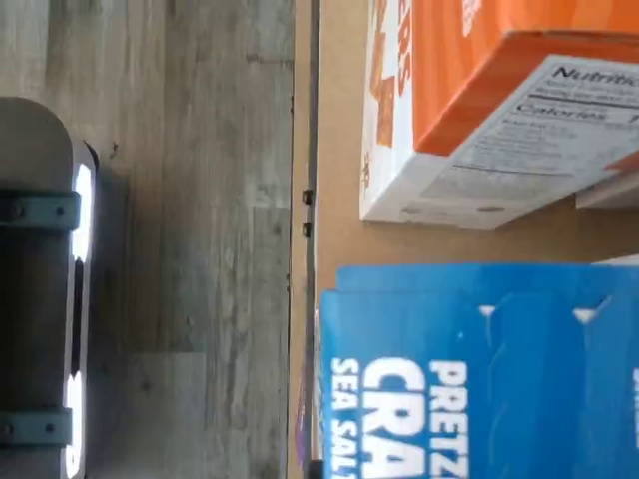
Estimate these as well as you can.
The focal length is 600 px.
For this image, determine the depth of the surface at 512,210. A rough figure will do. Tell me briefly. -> 267 mm, roughly.
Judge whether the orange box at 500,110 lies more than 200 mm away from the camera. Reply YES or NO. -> NO
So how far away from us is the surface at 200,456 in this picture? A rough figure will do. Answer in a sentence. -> The surface at 200,456 sits about 992 mm away.
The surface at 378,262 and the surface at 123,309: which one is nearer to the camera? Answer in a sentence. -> The surface at 378,262 is closest.
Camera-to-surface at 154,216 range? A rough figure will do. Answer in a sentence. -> It's about 1035 mm away.
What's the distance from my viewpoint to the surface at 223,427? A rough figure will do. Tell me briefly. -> Roughly 1001 mm from the viewpoint.
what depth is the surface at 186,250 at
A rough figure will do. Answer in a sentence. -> I'd estimate 1032 mm.
